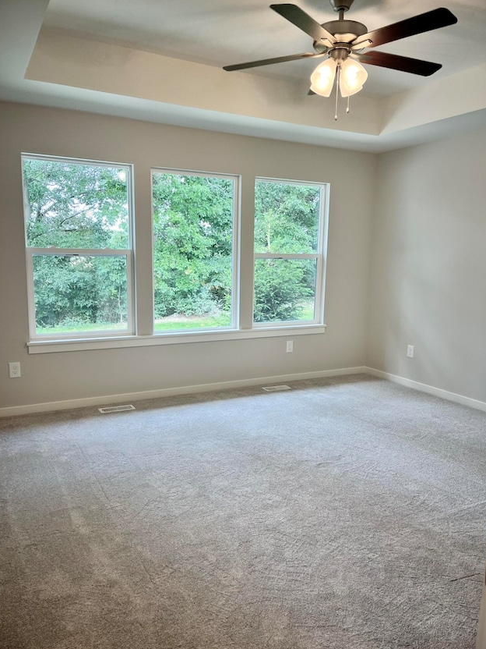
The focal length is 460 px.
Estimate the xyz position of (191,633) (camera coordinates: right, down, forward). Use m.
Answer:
(-0.18, 1.07, 1.60)

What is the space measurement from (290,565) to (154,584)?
57 cm

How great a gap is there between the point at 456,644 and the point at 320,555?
604 millimetres

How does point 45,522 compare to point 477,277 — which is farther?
point 477,277

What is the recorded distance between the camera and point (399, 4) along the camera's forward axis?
255cm

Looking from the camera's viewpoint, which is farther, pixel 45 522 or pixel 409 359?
pixel 409 359

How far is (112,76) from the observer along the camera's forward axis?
125 inches

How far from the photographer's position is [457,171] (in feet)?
13.7

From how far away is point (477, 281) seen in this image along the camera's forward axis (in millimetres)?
4055

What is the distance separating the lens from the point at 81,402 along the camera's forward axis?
3.92m

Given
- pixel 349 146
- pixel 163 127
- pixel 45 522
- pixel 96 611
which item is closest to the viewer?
pixel 96 611

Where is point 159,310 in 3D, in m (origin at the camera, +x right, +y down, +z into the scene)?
(-0.78, -0.13, 4.25)

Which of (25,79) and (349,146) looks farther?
(349,146)

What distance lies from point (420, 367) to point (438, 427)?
3.69ft

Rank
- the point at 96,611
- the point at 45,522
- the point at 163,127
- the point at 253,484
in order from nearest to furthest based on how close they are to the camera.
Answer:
the point at 96,611 < the point at 45,522 < the point at 253,484 < the point at 163,127

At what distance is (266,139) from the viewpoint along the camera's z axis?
14.6ft

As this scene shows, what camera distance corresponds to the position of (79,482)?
2629 millimetres

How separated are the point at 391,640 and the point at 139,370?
3.02 m

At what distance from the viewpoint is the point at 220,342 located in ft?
14.7

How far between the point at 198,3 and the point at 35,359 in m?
2.77

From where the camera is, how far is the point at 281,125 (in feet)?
13.1

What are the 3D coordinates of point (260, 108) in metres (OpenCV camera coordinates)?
(0.14, -1.75, 3.73)

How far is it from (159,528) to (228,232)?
116 inches
